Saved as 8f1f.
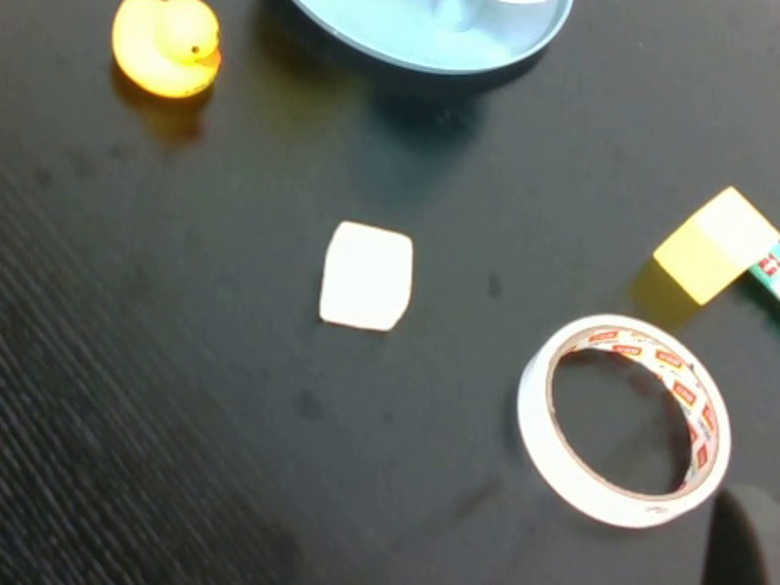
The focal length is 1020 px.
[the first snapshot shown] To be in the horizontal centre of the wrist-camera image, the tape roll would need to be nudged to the left.
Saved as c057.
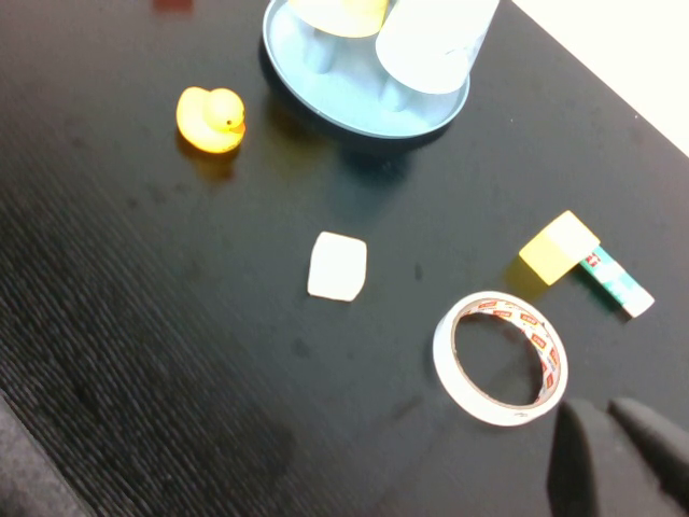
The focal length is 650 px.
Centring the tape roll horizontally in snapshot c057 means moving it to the left.
